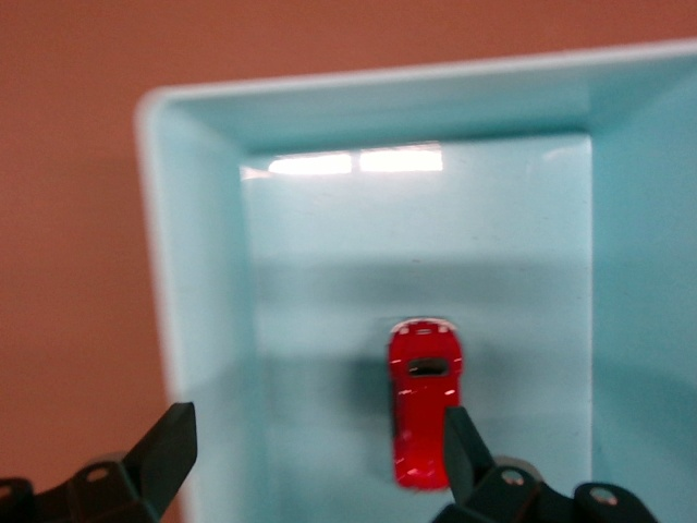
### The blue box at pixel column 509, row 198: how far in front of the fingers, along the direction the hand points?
11.8 cm

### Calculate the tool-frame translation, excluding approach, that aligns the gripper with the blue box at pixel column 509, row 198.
11.4 cm to the right, then 8.8 cm up

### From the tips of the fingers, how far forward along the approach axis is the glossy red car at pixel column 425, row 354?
8.6 cm

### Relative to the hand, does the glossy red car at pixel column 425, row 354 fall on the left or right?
right

